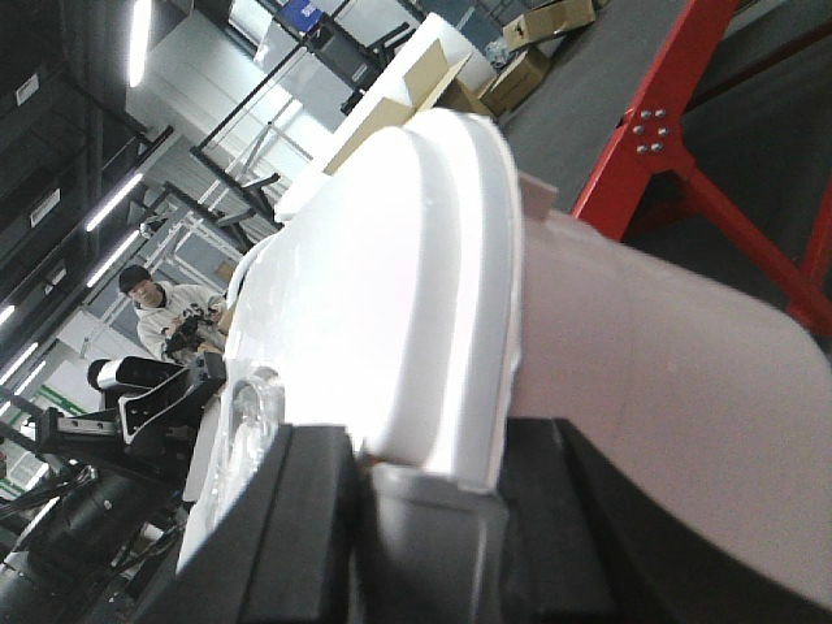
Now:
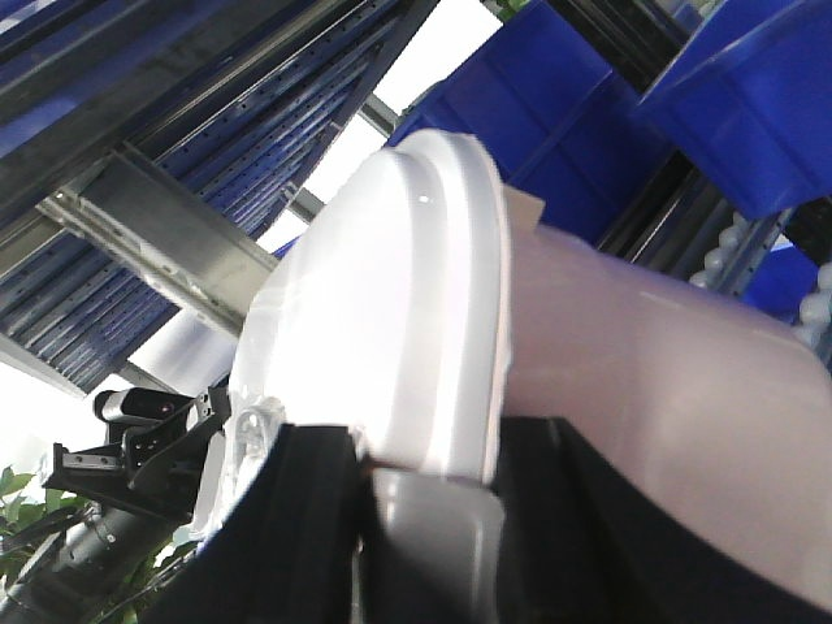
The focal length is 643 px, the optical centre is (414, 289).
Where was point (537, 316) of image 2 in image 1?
[542, 312]
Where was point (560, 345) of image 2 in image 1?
[567, 343]
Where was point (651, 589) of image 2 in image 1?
on the gripper
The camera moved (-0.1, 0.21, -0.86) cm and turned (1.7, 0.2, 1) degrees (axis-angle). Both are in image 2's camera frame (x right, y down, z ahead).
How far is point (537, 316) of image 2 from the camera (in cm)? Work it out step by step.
Same point in image 1: (542, 312)
Lens distortion: small
Without the rotation = (542, 312) rotated by (-1.7, -0.2, -1) degrees = (540, 329)
Shift in y = 329 − 316 = 13 px
Pixels from centre = 329 − 289 = 40 px
Depth = (focal length × move down − pixels from centre × move ahead) ÷ shift = (643 × 0.21 − 40 × (-0.86)) ÷ 13 = (135.03 − (-34.4)) ÷ 13 = 169.43 ÷ 13 = 13.0 cm
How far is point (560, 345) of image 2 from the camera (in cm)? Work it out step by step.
Same point in image 1: (567, 343)
Lens distortion: small
Without the rotation = (567, 343) rotated by (-1.7, -0.2, -1) degrees = (566, 360)
Shift in y = 360 − 345 = 15 px
Pixels from centre = 360 − 289 = 71 px
Depth = (focal length × move down − pixels from centre × move ahead) ÷ shift = (643 × 0.21 − 71 × (-0.86)) ÷ 15 = (135.03 − (-61.06)) ÷ 15 = 196.09 ÷ 15 = 13.1 cm
